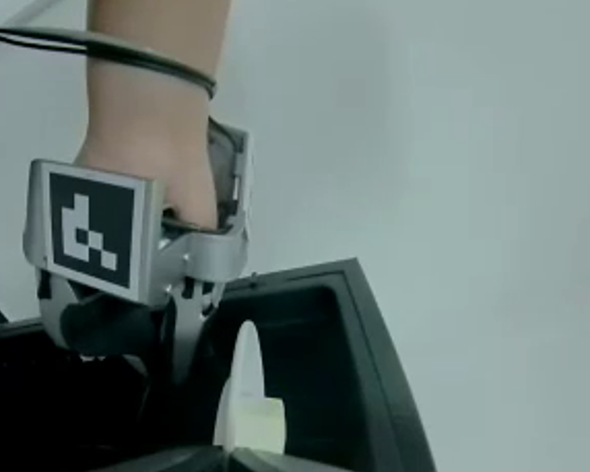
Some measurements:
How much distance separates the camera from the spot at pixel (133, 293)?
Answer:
0.115 meters
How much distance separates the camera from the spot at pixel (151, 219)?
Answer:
0.106 meters
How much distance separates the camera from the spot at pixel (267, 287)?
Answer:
0.310 meters
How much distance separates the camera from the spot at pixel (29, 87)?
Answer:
0.458 meters
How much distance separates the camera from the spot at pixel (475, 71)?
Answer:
0.545 meters
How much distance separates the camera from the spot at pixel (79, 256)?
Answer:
0.112 meters
